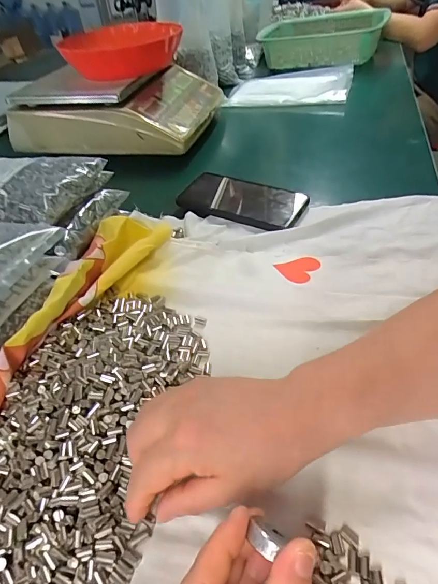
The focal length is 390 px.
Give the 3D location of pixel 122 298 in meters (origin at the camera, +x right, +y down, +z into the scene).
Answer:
(-0.099, 0.007, 0.400)

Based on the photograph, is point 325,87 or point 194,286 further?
point 325,87

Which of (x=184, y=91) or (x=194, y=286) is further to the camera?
(x=184, y=91)

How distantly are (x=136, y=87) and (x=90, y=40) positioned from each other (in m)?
0.159

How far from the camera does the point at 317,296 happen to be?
37.0cm

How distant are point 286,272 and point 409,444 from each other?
199 mm

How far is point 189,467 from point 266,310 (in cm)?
18.3

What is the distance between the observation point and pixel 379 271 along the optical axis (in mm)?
390

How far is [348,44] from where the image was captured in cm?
84.5

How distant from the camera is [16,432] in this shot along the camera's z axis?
0.903 feet

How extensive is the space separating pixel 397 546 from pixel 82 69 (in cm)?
72.9

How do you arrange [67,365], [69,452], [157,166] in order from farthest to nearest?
[157,166], [67,365], [69,452]

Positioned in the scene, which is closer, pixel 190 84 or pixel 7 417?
pixel 7 417

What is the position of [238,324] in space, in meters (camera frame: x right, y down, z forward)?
(0.018, 0.030, 0.359)

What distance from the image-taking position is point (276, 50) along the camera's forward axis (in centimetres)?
91.4

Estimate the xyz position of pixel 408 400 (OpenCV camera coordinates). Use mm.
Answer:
(118, 68, 241)

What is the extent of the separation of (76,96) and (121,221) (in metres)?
0.296

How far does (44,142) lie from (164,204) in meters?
0.221

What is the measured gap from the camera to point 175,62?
0.765 m

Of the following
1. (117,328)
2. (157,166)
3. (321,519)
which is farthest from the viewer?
(157,166)

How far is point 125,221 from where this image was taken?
429mm

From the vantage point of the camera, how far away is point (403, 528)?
0.744ft

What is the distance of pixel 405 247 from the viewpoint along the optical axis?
1.346 ft
